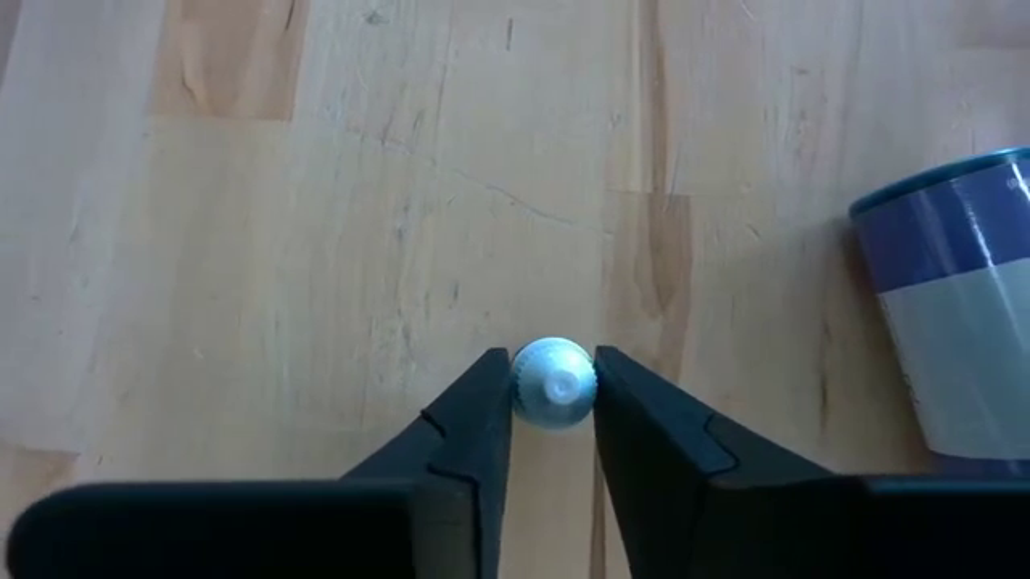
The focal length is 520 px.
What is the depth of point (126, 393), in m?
0.132
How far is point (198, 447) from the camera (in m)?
0.130
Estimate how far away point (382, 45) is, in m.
0.146
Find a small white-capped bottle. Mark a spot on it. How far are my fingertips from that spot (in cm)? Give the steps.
Where the fingertips would meet: at (561, 376), depth ≈ 10.9 cm
Small white-capped bottle: at (552, 383), depth ≈ 9.2 cm
Ahead = object depth - fingertip depth = 9.2 - 10.9 = -1.7 cm
Right of the fingertips ≈ -0.3 cm
Down from the fingertips ≈ -0.2 cm
Total distance = √(ahead² + right² + down²) = √((-1.7)² + (-0.3)² + (-0.2)²) = 1.7 cm
